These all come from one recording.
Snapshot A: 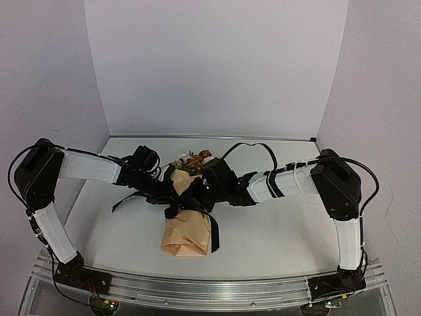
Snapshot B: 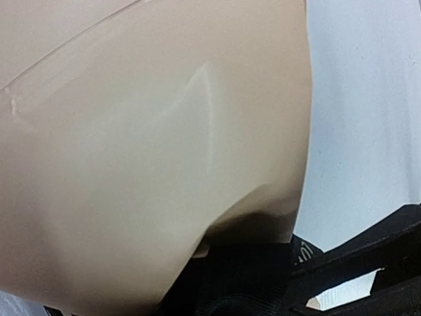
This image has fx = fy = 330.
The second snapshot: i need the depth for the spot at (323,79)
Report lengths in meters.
0.24 metres.
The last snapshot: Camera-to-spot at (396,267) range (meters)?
0.11 metres.
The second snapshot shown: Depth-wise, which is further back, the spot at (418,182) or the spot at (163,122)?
The spot at (418,182).
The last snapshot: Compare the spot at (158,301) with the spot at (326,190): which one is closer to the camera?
The spot at (158,301).
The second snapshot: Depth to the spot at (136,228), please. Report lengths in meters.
0.07 metres.
